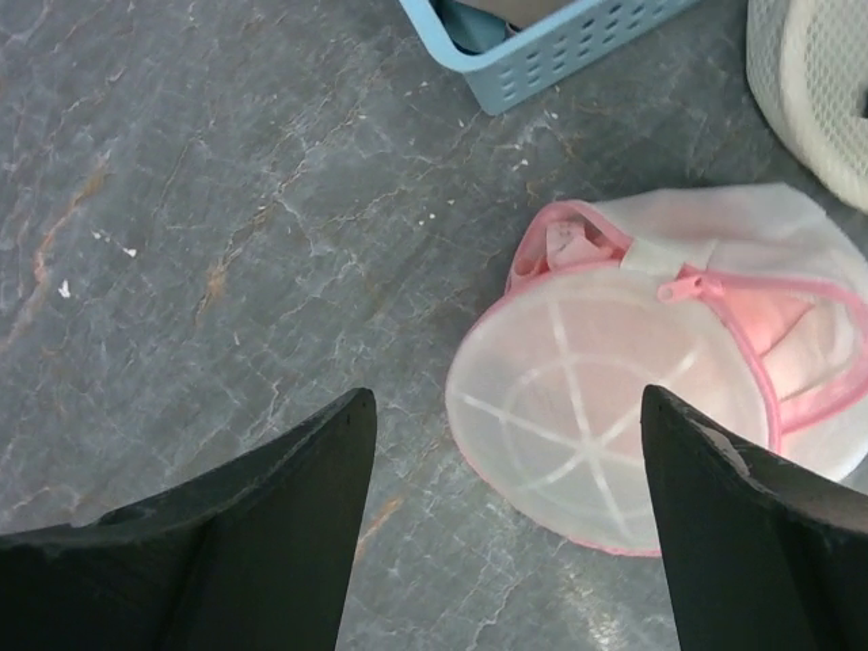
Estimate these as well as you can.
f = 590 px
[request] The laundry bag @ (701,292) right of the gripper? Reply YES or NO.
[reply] YES
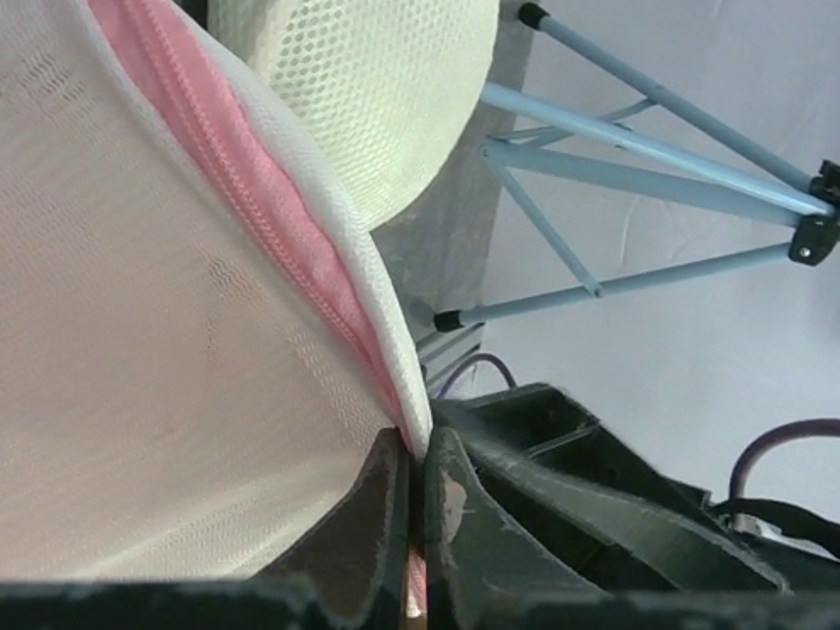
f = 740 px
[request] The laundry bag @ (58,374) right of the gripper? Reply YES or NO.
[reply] NO
